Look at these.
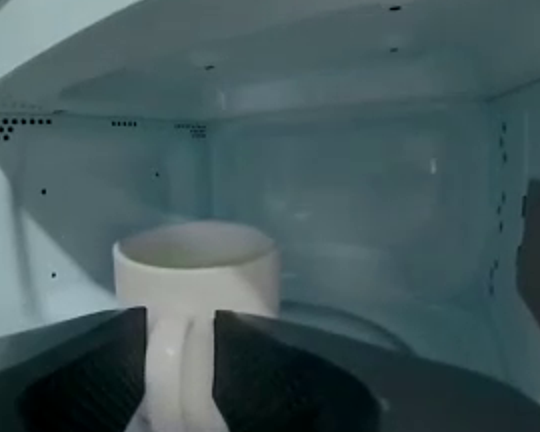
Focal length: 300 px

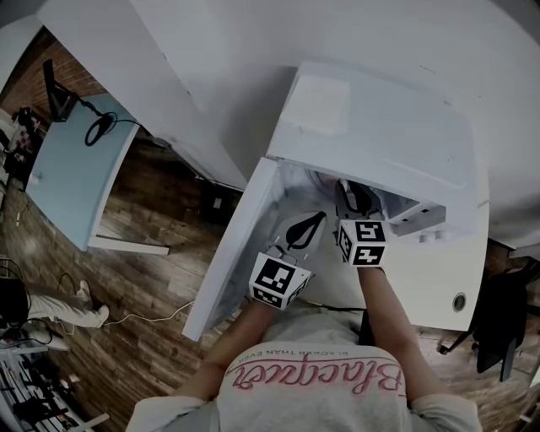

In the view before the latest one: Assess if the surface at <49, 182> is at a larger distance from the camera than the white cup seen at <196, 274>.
Yes.
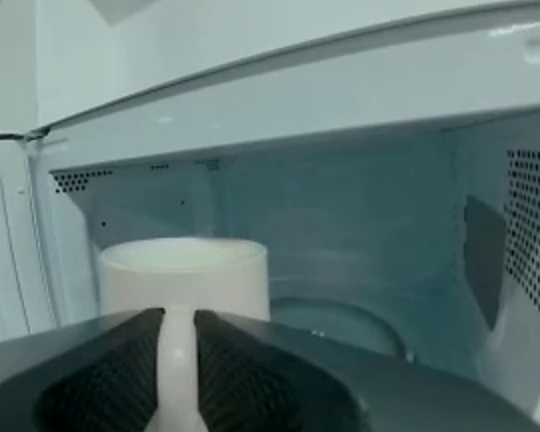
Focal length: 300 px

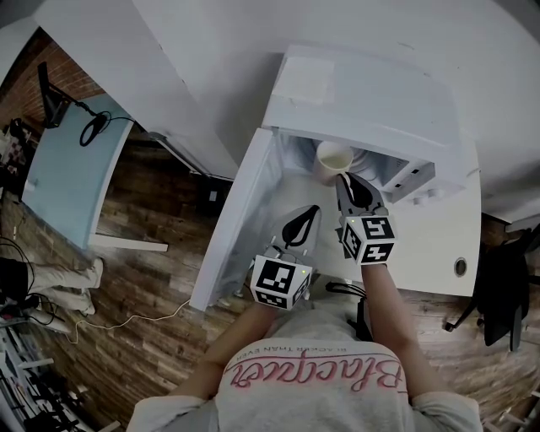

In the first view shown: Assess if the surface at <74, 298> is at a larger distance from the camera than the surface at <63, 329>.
Yes.
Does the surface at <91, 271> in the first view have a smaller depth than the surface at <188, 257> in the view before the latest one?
No.
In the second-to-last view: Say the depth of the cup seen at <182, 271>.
11.6 centimeters.
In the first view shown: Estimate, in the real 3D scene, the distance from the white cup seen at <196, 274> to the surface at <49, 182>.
13.7 centimeters.
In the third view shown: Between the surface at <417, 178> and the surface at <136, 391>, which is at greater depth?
The surface at <417, 178>.
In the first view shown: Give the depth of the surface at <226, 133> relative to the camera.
33.1 centimeters.
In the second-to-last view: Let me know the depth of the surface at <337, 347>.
9.3 centimeters.
